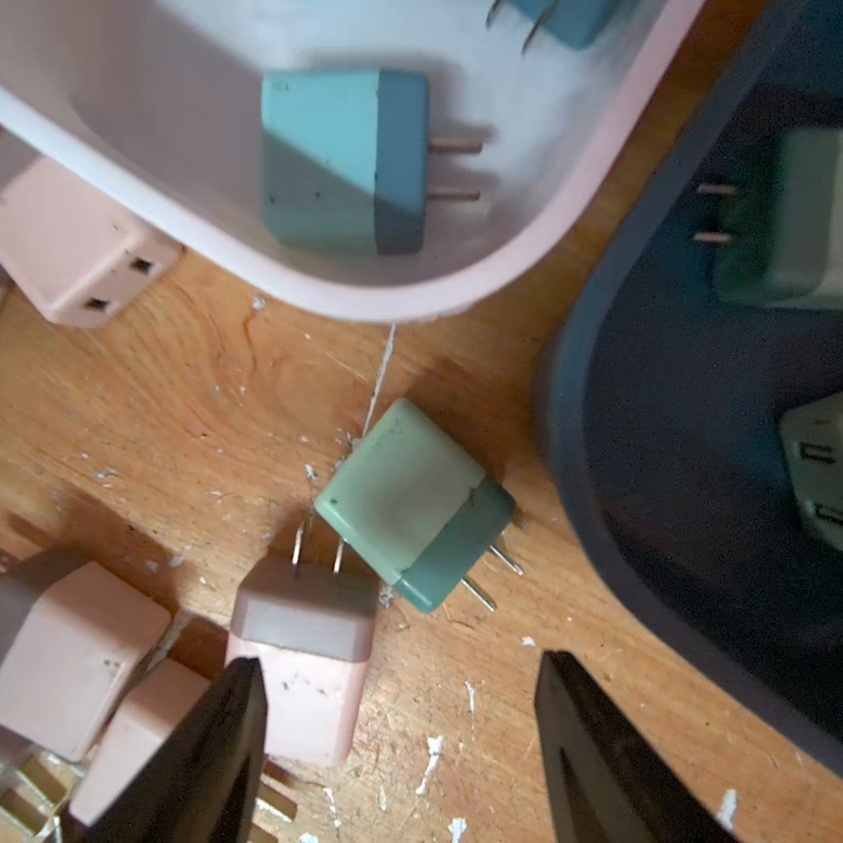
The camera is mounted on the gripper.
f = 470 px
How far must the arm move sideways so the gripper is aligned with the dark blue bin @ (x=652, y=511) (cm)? right: 8.2 cm
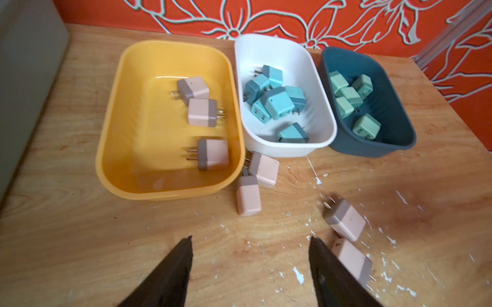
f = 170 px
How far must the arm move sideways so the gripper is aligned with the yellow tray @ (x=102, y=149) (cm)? left: 16.0 cm
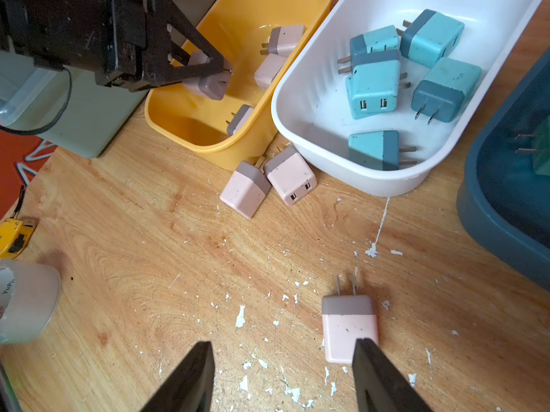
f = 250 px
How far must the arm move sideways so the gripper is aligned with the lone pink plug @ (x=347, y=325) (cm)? right: 4.9 cm
